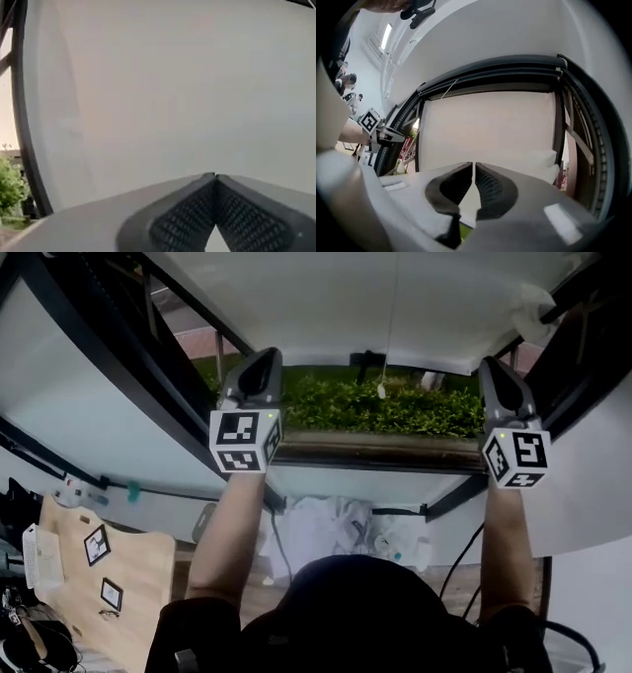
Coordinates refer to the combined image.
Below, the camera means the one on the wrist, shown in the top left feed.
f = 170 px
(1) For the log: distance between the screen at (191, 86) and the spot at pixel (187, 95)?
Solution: 1.8 cm
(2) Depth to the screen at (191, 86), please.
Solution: 29.6 cm
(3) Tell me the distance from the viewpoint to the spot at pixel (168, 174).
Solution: 31.5 cm
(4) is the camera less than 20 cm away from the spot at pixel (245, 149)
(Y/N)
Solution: N
